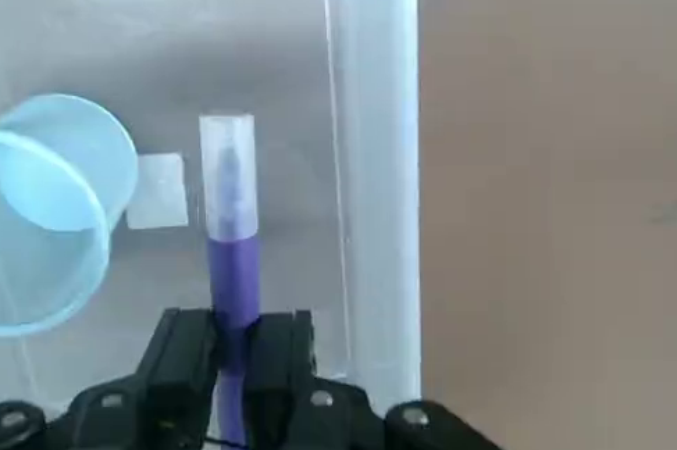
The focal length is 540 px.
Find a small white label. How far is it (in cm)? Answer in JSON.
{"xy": [159, 193], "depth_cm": 31.3}
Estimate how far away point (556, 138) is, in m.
0.323
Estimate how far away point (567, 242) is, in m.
0.347
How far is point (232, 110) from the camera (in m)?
0.302
